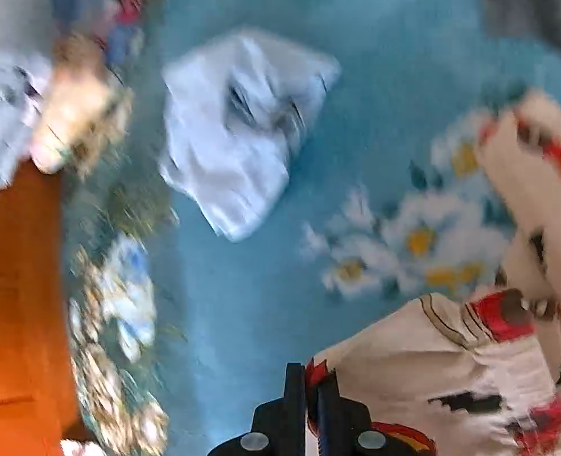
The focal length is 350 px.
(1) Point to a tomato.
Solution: Tomato not found
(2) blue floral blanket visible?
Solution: Yep
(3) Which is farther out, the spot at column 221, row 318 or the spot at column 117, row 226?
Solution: spot at column 117, row 226
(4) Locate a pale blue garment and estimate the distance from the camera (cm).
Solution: column 244, row 131, 32 cm
